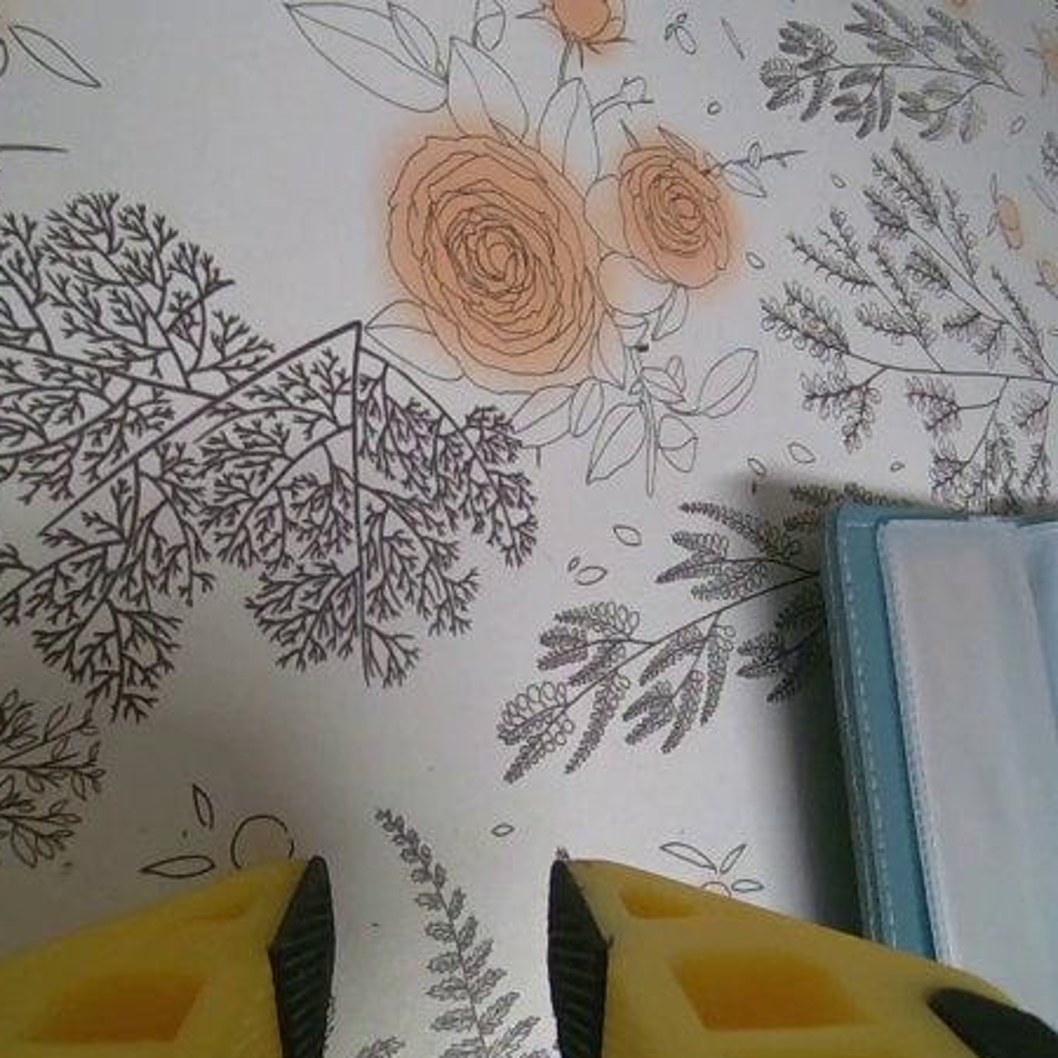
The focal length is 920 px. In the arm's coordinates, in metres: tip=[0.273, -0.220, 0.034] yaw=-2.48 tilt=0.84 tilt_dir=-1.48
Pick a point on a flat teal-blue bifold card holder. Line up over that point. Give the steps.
Flat teal-blue bifold card holder: at (1007, 753)
Going straight down, the gripper lands at: (357, 883)
Error right in the image ≈ 0.126 m
Error up in the image ≈ 0.015 m
Image right, in the arm's axes = (cos(yaw), sin(yaw)) = (cos(-2.48), sin(-2.48)) = (-0.789, -0.614)
Image up, in the arm's axes = (-sin(yaw), cos(yaw)) = (0.614, -0.789)
Move = error right · image right + error up · image up = 0.126 · (-0.789, -0.614) + 0.015 · (0.614, -0.789) = (-0.090, -0.089) m
New position = tip + move = (0.273, -0.220) + (-0.090, -0.089) = (0.183, -0.309) m
Length of the move = √((-0.090)² + (-0.089)²) = 0.127 m
Lined up before moving (within 0.02 m)? 0.127 ≥ 0.02, so no
